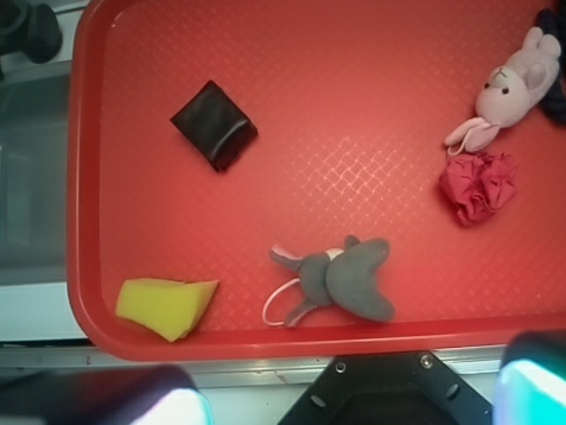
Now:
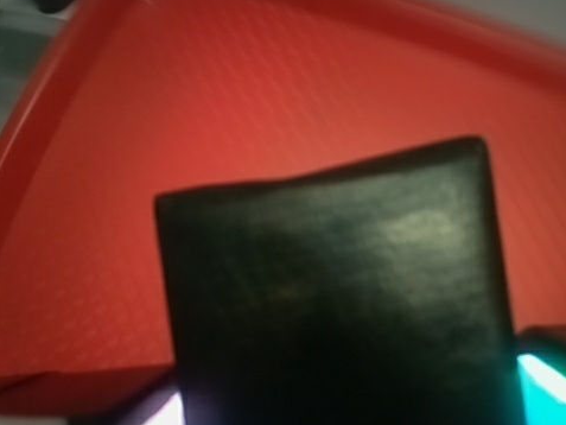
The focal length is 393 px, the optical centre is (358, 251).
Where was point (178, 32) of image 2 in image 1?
[148, 38]
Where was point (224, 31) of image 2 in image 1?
[177, 26]
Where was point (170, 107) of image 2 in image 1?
[166, 87]
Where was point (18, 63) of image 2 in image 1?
[43, 103]
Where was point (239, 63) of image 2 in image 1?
[196, 42]
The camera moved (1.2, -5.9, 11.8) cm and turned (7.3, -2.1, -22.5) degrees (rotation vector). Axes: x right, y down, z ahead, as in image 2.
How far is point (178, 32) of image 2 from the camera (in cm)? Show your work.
In image 1: (148, 38)
Lens distortion: too large to triangulate
Depth ≈ 20.5 cm
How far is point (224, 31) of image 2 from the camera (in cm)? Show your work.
In image 1: (177, 26)
Lens distortion: too large to triangulate
Depth ≈ 20.6 cm
